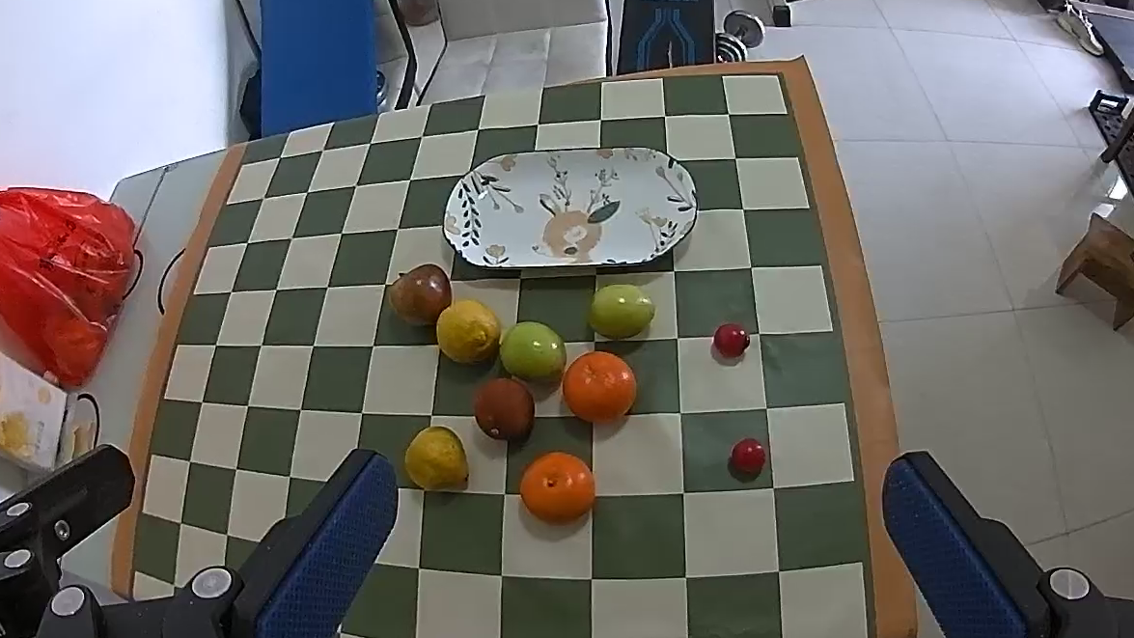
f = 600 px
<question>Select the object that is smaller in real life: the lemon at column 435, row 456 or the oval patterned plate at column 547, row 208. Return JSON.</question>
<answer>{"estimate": "lemon"}</answer>
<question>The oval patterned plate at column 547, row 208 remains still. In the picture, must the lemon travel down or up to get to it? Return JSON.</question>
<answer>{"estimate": "up"}</answer>
